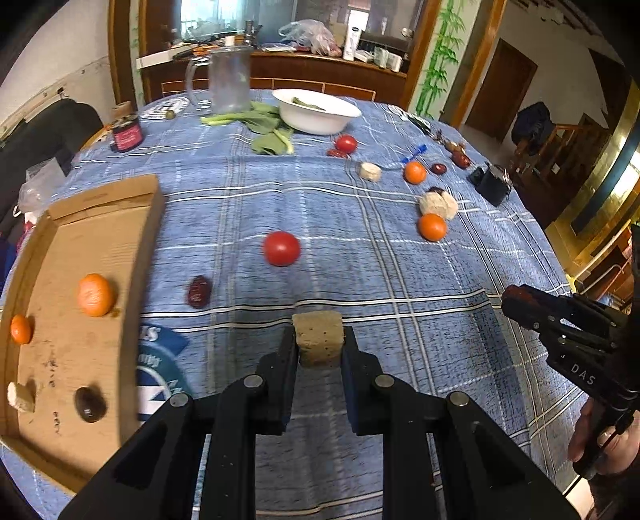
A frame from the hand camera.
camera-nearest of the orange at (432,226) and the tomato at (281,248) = The tomato.
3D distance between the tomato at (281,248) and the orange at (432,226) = 7 inches.
